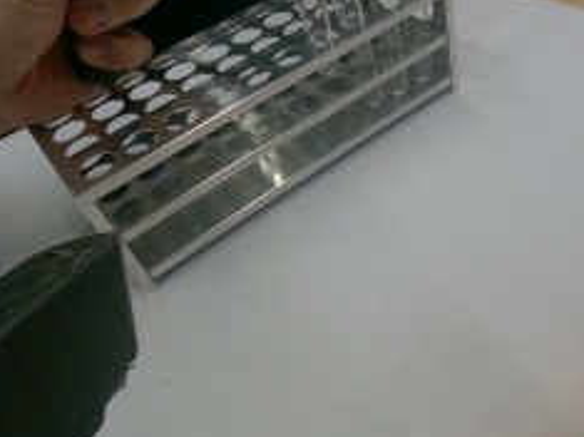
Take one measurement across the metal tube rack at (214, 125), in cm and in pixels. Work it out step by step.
Physical span ≈ 11.3 cm
Opposite edges: (218, 25), (314, 172)
Span in the image = sqrt((314 - 218)^2 + (172 - 25)^2) = 176 px
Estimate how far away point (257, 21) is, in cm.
33.7
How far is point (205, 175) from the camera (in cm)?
28.9
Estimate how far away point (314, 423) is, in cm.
22.9
